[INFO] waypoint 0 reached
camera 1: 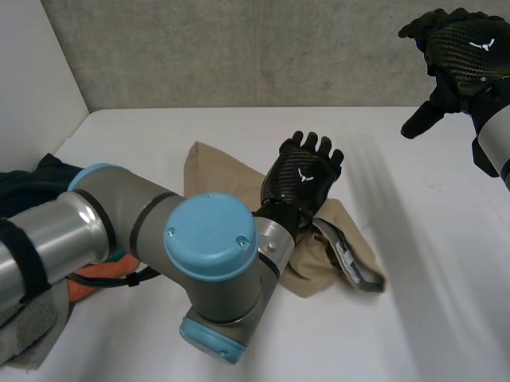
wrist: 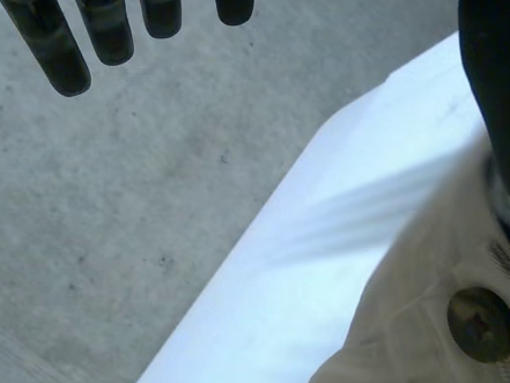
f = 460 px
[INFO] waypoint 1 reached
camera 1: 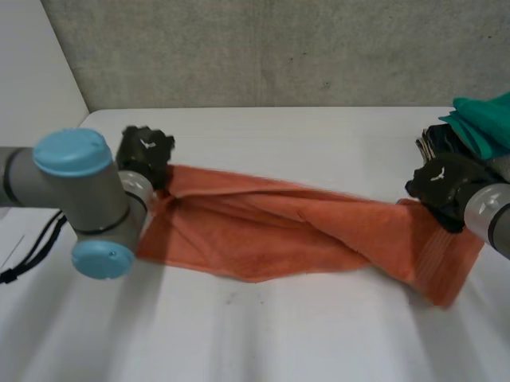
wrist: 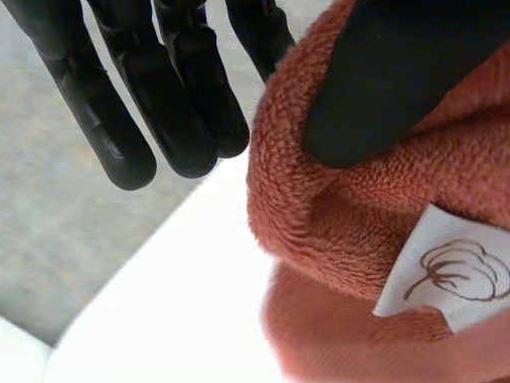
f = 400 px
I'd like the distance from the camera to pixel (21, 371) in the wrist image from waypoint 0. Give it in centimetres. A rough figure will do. 56 centimetres
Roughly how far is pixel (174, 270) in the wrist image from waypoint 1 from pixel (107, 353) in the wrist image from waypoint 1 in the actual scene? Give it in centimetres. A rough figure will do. 11 centimetres
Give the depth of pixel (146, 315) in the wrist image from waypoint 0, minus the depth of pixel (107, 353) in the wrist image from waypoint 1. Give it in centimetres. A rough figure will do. 23 centimetres
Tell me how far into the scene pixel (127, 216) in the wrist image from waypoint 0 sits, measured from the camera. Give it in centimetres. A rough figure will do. 67 centimetres
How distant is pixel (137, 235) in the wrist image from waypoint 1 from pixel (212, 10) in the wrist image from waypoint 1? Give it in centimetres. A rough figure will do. 35 centimetres
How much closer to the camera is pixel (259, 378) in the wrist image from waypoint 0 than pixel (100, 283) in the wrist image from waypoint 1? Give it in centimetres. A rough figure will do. 23 centimetres
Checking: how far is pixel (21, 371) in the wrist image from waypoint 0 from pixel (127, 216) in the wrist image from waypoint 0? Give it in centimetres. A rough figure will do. 24 centimetres
